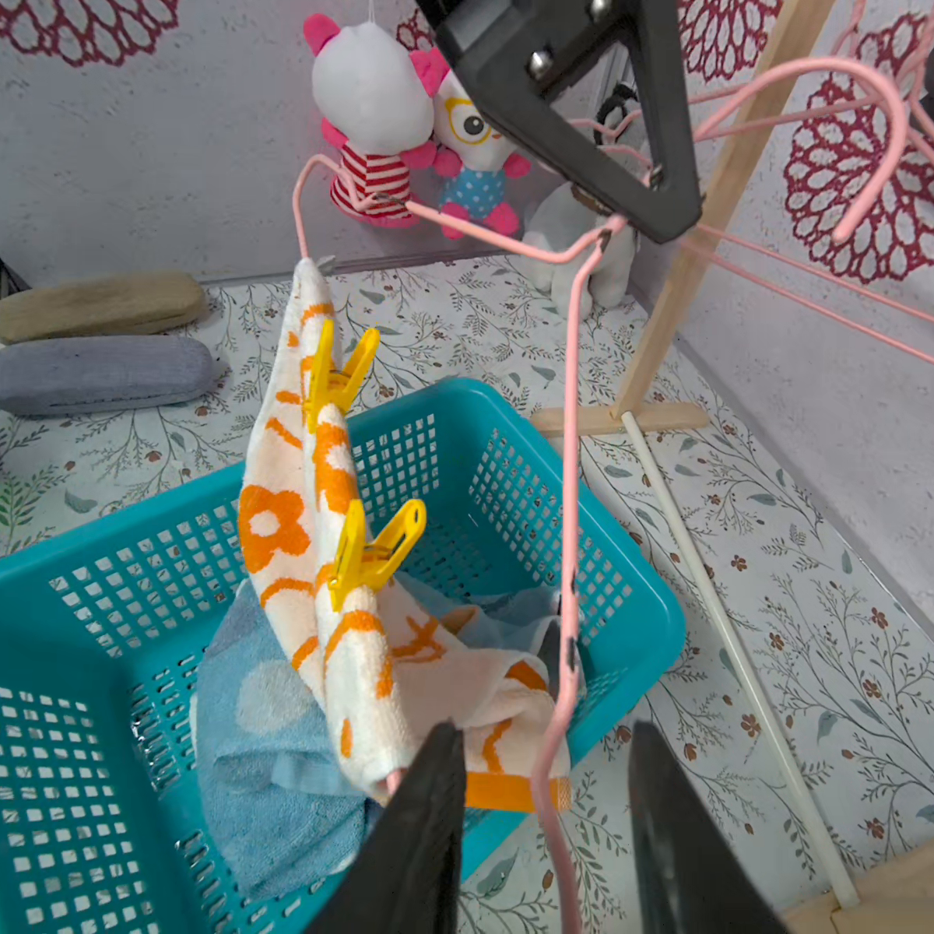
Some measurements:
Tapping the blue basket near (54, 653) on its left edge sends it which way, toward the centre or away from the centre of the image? toward the centre
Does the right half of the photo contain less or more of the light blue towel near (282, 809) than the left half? less
